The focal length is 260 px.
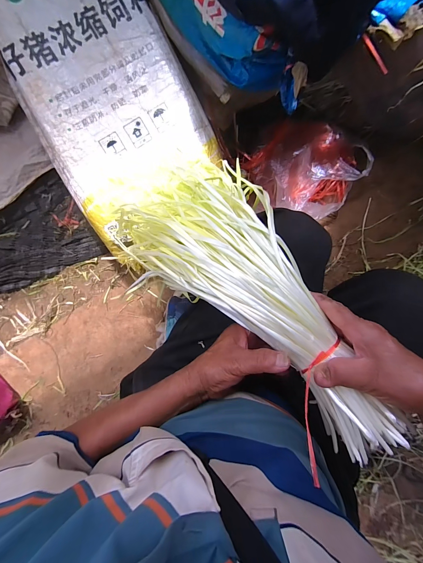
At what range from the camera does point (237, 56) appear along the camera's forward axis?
501mm

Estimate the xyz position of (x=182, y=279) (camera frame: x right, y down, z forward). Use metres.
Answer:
(-0.039, -0.002, 0.355)

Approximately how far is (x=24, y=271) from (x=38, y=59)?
21.06 inches

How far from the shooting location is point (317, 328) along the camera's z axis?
307mm

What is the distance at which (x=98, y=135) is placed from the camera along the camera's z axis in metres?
0.622

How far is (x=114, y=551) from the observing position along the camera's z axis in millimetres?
154

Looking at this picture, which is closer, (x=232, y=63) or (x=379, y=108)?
(x=232, y=63)

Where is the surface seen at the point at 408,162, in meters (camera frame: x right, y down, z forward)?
(0.601, -0.365, 0.794)

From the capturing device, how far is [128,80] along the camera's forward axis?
61.8 centimetres

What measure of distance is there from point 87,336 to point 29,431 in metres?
0.344

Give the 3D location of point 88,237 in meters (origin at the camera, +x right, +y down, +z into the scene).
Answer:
(-0.374, -0.134, 0.790)

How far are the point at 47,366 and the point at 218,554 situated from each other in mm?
829

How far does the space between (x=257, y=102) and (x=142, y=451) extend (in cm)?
82.2

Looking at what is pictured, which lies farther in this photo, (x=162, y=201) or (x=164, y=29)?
(x=164, y=29)

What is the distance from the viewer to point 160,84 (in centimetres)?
62.7

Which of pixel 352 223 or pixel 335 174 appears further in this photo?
pixel 352 223

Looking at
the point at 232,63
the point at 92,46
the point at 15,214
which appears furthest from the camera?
the point at 15,214

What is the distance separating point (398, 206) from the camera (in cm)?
84.5

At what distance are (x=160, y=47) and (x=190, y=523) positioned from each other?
85.7cm

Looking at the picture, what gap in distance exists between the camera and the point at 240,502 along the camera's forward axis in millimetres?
230

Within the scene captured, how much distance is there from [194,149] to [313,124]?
36.3 centimetres

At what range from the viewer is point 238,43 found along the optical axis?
481mm

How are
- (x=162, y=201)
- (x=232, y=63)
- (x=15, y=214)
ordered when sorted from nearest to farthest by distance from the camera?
1. (x=162, y=201)
2. (x=232, y=63)
3. (x=15, y=214)
